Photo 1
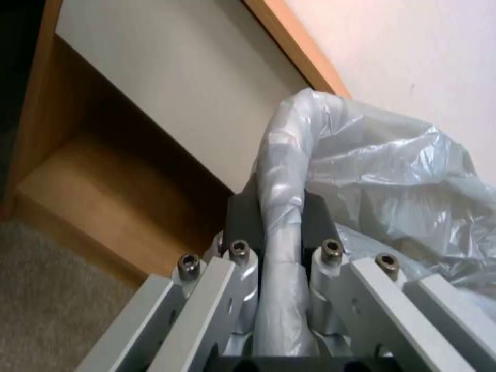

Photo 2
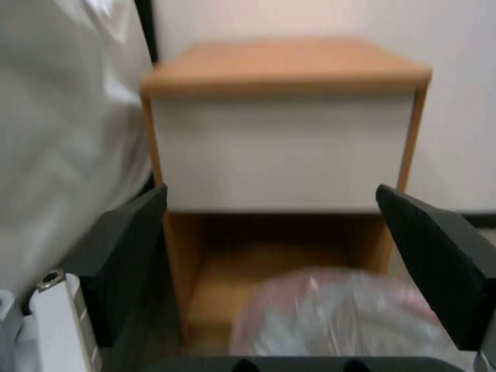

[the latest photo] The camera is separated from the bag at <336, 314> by 24.0 cm.
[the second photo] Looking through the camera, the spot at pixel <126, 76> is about 43.2 cm away.
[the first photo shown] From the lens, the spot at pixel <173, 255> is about 50.7 cm away.
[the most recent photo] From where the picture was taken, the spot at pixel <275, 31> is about 61.2 cm away.
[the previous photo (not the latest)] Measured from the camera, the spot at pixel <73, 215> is 41.1 cm away.
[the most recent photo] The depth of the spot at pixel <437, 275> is 8.7 cm.
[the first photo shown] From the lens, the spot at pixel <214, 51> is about 26.8 cm away.
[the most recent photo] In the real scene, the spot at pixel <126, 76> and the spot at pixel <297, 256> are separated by 48.2 cm, point to point.
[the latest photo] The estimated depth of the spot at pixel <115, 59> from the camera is 41.4 cm.
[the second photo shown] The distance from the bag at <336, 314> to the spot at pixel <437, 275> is 16.9 cm.
